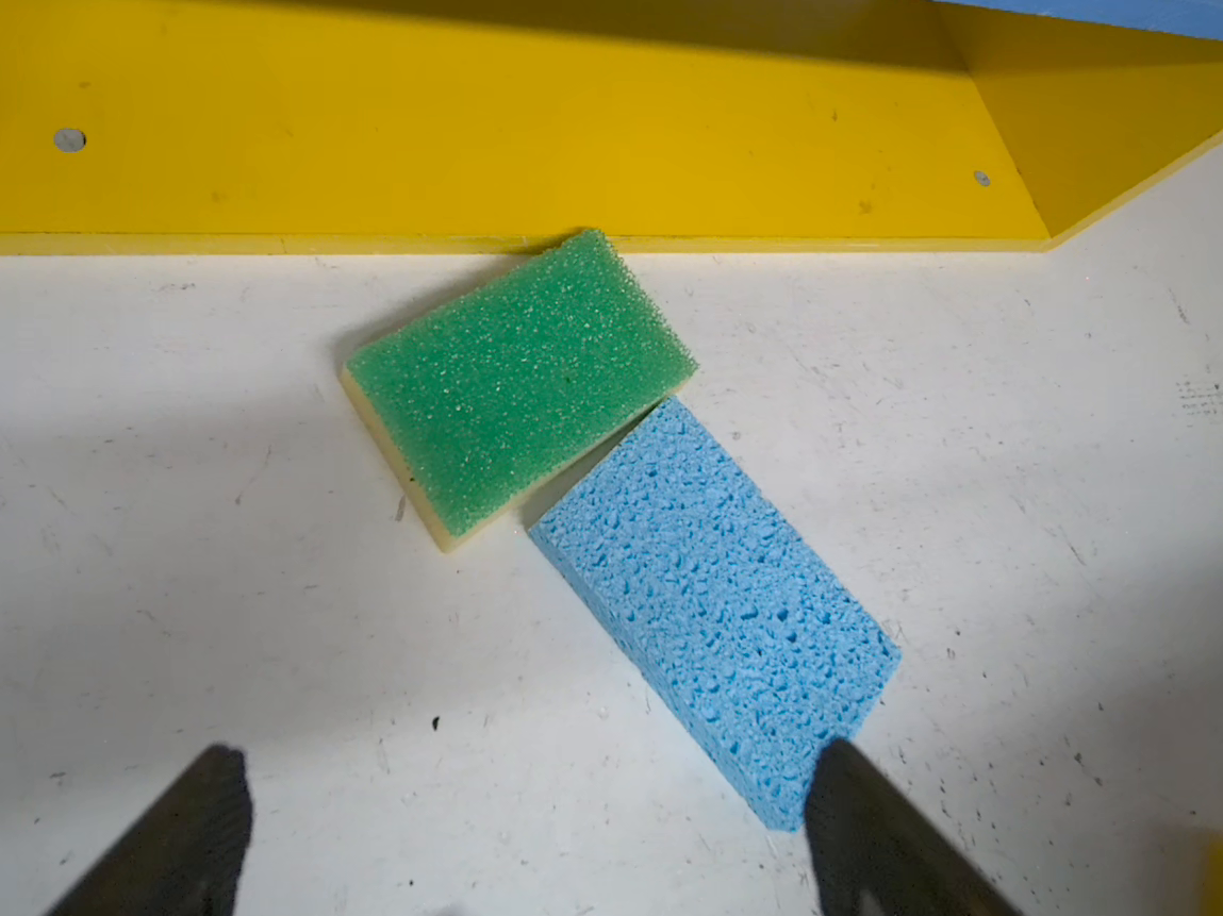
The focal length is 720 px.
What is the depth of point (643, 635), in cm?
23.4
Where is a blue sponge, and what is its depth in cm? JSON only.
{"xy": [688, 562], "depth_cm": 24.9}
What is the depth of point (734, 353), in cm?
30.8
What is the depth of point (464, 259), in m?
0.289
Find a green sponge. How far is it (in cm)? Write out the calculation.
Location: (539, 363)
Opposite edges: (389, 461), (638, 285)
Size in the image = √((638 − 389)² + (461 − 285)²) = 305 px
True size ≈ 11.5 cm
Depth = focal length × true size / size in the image = 720 × 11.5 / 305 = 27.1 cm
